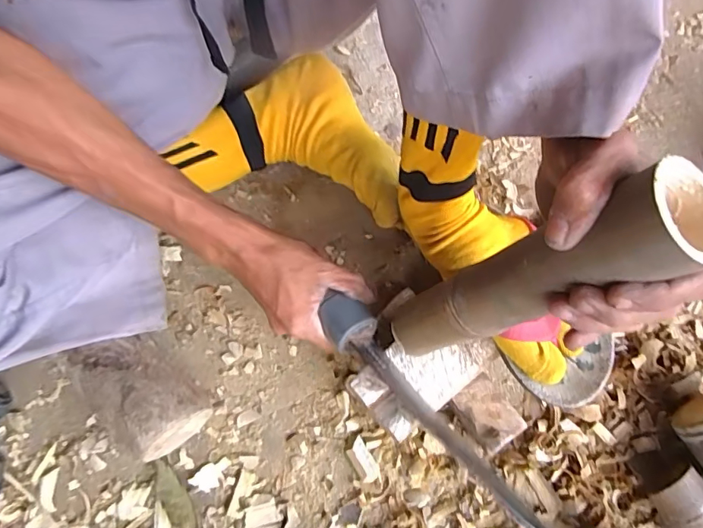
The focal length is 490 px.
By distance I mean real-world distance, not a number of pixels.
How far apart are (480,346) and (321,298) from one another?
5.39 inches

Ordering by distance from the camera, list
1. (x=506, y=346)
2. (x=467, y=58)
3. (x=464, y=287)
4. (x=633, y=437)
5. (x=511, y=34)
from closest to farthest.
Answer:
(x=511, y=34), (x=467, y=58), (x=464, y=287), (x=506, y=346), (x=633, y=437)

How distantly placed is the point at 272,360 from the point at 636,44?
404 mm

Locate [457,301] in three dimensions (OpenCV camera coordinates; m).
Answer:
(0.068, 0.024, 0.298)

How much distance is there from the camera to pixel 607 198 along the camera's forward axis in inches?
7.66

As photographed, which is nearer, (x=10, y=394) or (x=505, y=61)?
(x=505, y=61)

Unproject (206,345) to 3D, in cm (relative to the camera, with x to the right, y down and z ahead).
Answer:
(-13.8, 8.2, 51.0)

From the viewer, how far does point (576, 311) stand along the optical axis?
220mm

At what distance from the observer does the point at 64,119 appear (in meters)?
0.340

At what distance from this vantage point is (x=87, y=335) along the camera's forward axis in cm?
46.0

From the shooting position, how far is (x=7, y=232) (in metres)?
0.392

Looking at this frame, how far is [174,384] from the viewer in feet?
1.464

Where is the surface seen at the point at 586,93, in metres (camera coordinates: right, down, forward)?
(0.106, -0.076, 0.207)

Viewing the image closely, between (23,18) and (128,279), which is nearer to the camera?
(23,18)

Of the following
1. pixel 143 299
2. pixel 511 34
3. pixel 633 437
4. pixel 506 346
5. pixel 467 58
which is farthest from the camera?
pixel 143 299

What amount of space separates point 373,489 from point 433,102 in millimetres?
340

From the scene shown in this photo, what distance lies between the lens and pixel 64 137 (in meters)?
0.341

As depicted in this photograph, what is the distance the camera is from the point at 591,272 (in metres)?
0.207

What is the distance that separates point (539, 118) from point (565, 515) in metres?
0.343

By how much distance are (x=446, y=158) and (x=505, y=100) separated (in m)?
0.088

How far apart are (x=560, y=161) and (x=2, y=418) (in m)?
0.547

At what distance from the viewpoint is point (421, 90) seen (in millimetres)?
269
